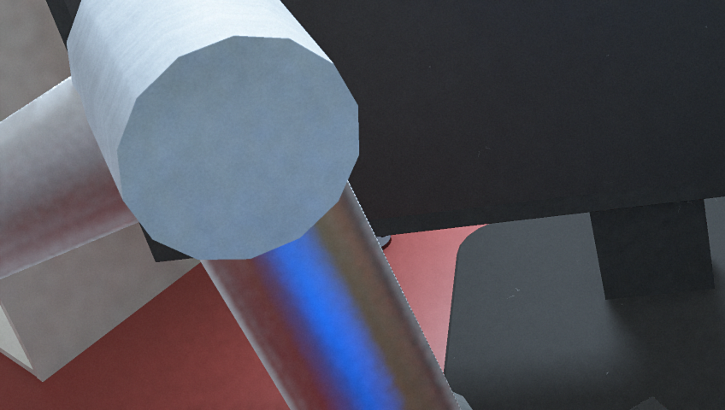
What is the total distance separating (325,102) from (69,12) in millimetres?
316

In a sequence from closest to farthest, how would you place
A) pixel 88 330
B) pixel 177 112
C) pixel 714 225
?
pixel 177 112, pixel 714 225, pixel 88 330

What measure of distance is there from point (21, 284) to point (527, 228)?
0.28 meters

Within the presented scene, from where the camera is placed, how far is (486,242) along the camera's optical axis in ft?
2.56

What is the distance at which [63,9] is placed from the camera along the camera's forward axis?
64.1 centimetres

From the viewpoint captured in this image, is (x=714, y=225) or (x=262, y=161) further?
(x=714, y=225)

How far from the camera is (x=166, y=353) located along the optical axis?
2.577ft

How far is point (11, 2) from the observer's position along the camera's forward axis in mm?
711

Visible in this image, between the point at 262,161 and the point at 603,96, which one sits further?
the point at 603,96

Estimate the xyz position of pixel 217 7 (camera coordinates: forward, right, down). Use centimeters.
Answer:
(35.5, -3.7, -5.0)

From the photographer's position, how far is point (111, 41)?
1.200 feet

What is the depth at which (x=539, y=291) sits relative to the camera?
28.95 inches

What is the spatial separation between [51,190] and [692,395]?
35.1cm

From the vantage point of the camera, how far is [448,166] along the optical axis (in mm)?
667

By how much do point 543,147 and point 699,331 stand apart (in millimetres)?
123

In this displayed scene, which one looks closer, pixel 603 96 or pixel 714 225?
pixel 603 96

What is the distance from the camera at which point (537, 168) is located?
661 millimetres

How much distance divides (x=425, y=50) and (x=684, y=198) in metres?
0.14

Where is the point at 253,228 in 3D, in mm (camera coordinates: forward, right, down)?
(368, -29, 6)

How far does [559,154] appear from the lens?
65.5cm

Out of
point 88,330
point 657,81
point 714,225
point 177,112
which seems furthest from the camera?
point 88,330

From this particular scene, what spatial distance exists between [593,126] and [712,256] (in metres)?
0.13

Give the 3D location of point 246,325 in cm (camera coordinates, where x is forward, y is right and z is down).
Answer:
(41.6, -3.5, 3.6)
